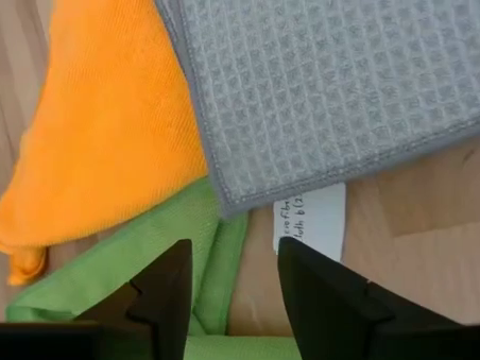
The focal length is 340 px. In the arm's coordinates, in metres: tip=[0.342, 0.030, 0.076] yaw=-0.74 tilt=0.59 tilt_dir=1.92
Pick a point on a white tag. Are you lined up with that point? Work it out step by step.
White tag: pixel (309, 219)
Going straight down, the gripper lands at: (301, 215)
Gap right in the image ≈ 0.004 m
Gap up in the image ≈ -0.002 m
Image right, in the arm's axes = (cos(yaw), sin(yaw)) = (cos(-0.74), sin(-0.74)) = (0.738, -0.674)
Image up, in the arm's axes = (-sin(yaw), cos(yaw)) = (0.674, 0.738)
Move = gap right × image right + gap up × image up = 0.004 × (0.738, -0.674) + (-0.002) × (0.674, 0.738) = (0.002, -0.004) m
Goal = tip + move = (0.342, 0.030) + (0.002, -0.004) = (0.344, 0.026) m
Distance to move = √(0.002² + (-0.004)²) = 0.004 m
Lined up (within 0.02 m)? 0.004 < 0.02, so yes
